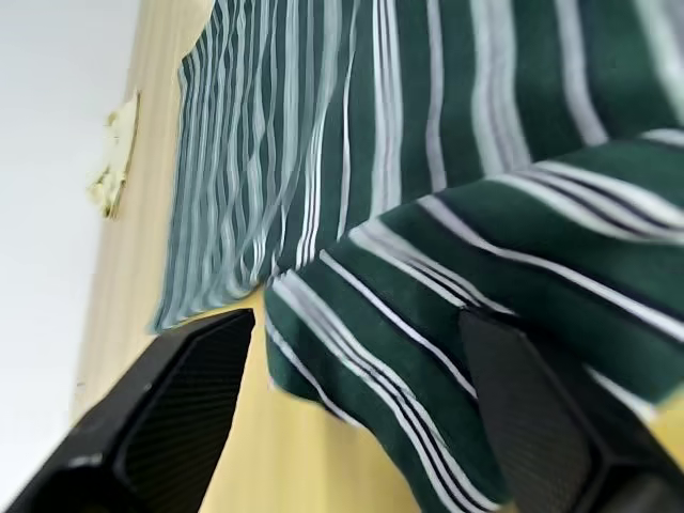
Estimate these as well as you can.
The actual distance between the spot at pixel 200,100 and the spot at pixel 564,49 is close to 31.4 cm.
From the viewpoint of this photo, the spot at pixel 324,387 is 12.4 cm away.
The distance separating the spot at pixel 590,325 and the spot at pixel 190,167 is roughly 32.6 cm.
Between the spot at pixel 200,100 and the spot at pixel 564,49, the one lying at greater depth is the spot at pixel 200,100.
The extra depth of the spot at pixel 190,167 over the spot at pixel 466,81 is 20.1 cm.
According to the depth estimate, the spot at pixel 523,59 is 8.9 cm from the camera.
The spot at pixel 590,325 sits 6.9 cm from the camera.
